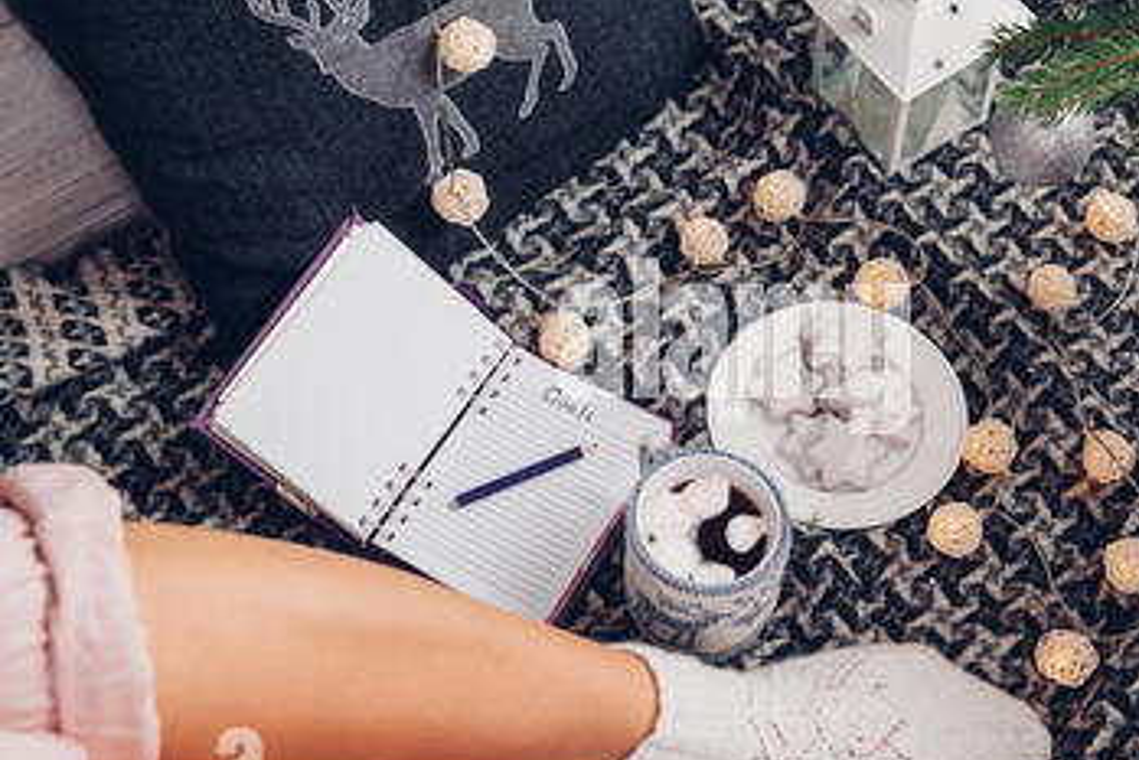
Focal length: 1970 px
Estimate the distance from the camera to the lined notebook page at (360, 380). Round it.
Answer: 4 ft
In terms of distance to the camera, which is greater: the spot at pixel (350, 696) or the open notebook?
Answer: the open notebook
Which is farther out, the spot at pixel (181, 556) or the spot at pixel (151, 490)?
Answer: the spot at pixel (151, 490)
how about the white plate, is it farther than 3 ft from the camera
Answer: yes
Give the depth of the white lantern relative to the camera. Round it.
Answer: 4 ft
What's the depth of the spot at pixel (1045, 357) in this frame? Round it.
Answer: 4 ft
